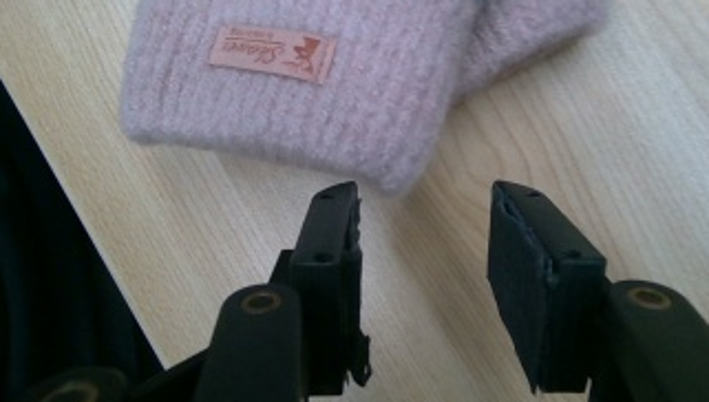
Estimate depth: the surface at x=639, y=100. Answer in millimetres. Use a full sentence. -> The camera sees the surface at x=639, y=100 at a depth of 125 mm.
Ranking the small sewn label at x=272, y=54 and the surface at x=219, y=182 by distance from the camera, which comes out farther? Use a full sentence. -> Ranking the small sewn label at x=272, y=54 and the surface at x=219, y=182 by depth, the farther comes out as the surface at x=219, y=182.
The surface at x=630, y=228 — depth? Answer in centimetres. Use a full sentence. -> The surface at x=630, y=228 is at a depth of 12.7 cm.
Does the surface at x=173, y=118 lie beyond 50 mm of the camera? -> yes
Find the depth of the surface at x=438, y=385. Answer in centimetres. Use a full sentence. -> Seen from the camera, the surface at x=438, y=385 lies at a depth of 13.8 cm.
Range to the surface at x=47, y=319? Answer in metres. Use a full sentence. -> The estimated depth of the surface at x=47, y=319 from the camera is 0.187 m.
